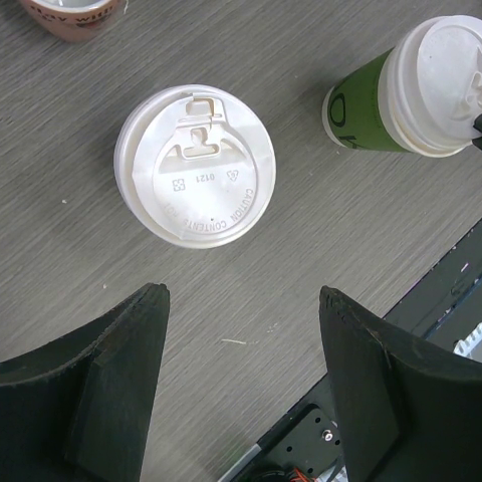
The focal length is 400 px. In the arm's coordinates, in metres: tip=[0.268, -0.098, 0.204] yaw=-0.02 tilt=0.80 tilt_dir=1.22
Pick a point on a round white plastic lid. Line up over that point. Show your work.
Round white plastic lid: pixel (195, 166)
Spot straight below the gripper: (169, 237)
Gap right in the image: about -0.002 m
Gap up in the image: about 0.051 m
Image right, in the arm's axes = (cos(yaw), sin(yaw)) = (cos(-0.02), sin(-0.02)) = (1.000, -0.020)
Image up, in the arm's axes = (-sin(yaw), cos(yaw)) = (0.020, 1.000)
Move = gap right * image right + gap up * image up = -0.002 * (1.000, -0.020) + 0.051 * (0.020, 1.000) = (-0.001, 0.051) m
Goal = tip + move = (0.268, -0.098) + (-0.001, 0.051) = (0.267, -0.047) m
Distance to move = sqrt((-0.001)^2 + 0.051^2) = 0.051 m
Already lined up (within 0.02 m)? 0.051 >= 0.02, so no
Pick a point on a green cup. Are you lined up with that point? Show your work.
Green cup: pixel (351, 117)
Spot straight below the gripper: (169, 237)
Gap right in the image: about 0.134 m
Gap up in the image: about 0.095 m
Image right, in the arm's axes = (cos(yaw), sin(yaw)) = (cos(-0.02), sin(-0.02)) = (1.000, -0.020)
Image up, in the arm's axes = (-sin(yaw), cos(yaw)) = (0.020, 1.000)
Move = gap right * image right + gap up * image up = 0.134 * (1.000, -0.020) + 0.095 * (0.020, 1.000) = (0.136, 0.092) m
Goal = tip + move = (0.268, -0.098) + (0.136, 0.092) = (0.404, -0.006) m
Distance to move = sqrt(0.136^2 + 0.092^2) = 0.164 m
Lined up (within 0.02 m)? 0.164 >= 0.02, so no
